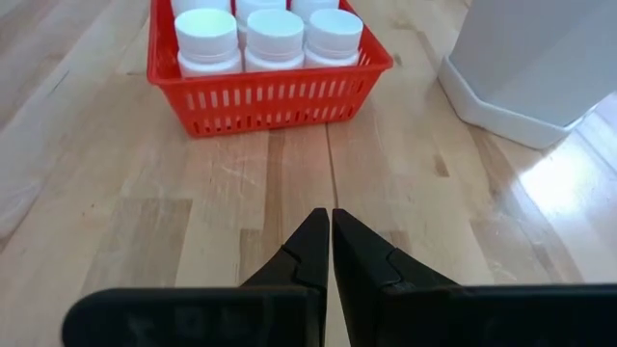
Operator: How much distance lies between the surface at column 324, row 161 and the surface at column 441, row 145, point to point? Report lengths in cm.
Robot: 9.9 centimeters
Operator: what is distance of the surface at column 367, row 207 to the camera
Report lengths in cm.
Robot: 20.4 centimeters
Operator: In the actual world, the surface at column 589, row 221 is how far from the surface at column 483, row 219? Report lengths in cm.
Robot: 8.0 centimeters
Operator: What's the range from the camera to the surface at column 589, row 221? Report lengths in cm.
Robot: 21.6 centimeters
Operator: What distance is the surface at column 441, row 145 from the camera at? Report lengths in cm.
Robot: 25.0 centimeters
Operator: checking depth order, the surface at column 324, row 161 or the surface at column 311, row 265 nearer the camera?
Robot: the surface at column 311, row 265
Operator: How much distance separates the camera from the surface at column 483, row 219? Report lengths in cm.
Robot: 20.8 centimeters
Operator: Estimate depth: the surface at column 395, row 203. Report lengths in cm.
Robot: 20.8 centimeters
